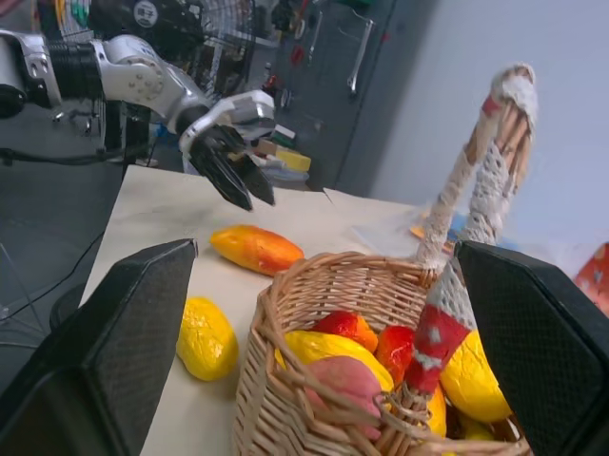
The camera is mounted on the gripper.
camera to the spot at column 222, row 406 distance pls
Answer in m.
0.275 m.
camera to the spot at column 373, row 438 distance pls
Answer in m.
0.145 m.
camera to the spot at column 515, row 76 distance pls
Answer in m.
0.145 m.
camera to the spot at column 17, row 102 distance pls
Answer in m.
0.333 m.
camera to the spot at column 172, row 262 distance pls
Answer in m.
0.084 m.
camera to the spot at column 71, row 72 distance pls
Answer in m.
0.354 m.
